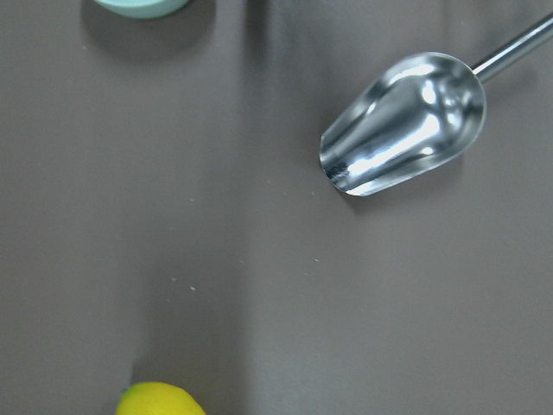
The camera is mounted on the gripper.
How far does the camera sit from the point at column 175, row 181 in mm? About 380 mm.
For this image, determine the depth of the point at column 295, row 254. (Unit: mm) About 373 mm.
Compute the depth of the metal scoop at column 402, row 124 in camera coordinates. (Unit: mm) About 356 mm.
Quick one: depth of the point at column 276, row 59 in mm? About 391 mm.
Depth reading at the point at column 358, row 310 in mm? About 368 mm.
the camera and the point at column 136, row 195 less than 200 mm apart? No.
